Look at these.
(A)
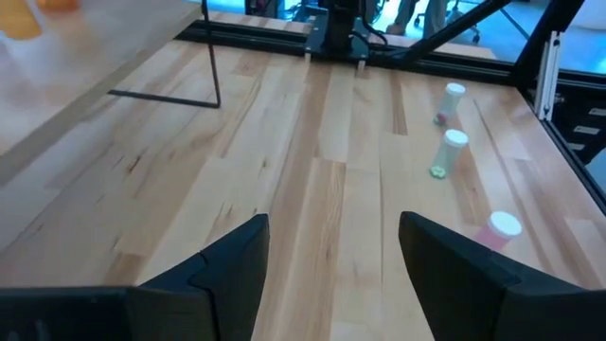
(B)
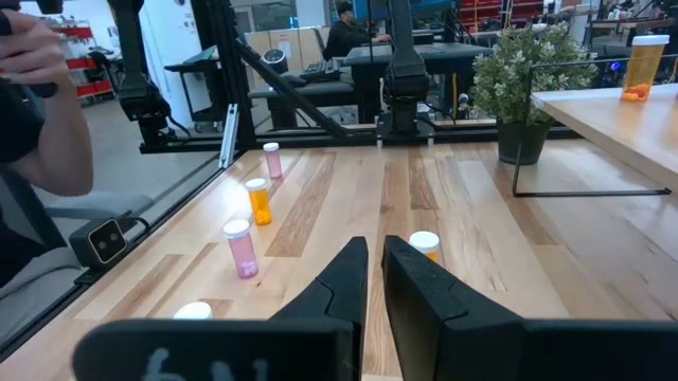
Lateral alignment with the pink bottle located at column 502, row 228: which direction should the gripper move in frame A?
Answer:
right
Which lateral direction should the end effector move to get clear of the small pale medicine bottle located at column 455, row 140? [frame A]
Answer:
left
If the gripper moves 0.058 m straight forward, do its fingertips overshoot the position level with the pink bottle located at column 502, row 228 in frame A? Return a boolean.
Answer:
false
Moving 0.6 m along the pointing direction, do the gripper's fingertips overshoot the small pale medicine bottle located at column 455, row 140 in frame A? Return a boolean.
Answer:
true
